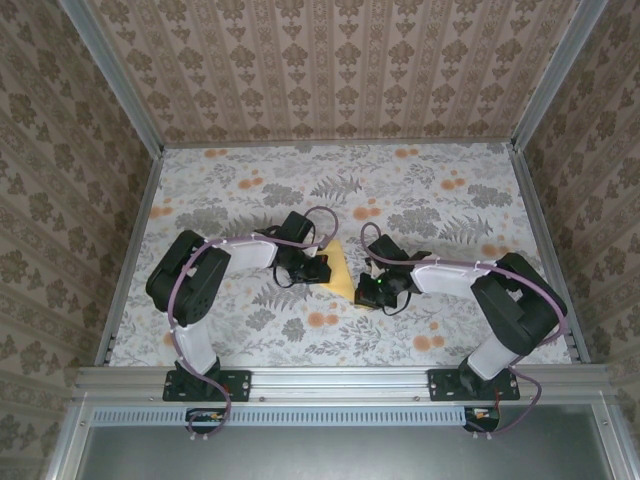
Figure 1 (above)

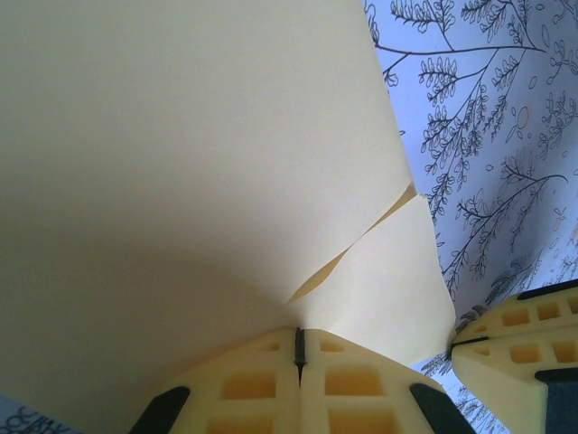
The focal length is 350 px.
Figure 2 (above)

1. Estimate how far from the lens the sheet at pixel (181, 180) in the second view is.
approx. 6.6 cm
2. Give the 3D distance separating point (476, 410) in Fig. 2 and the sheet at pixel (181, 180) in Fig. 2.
approx. 21.0 cm
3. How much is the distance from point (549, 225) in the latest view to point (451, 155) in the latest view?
approx. 11.7 cm
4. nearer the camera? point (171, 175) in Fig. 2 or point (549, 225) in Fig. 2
point (171, 175) in Fig. 2
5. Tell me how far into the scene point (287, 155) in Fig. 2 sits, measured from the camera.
approx. 7.9 cm
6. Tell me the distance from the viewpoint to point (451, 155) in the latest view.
approx. 11.7 cm
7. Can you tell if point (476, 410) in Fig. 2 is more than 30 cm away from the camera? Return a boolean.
false
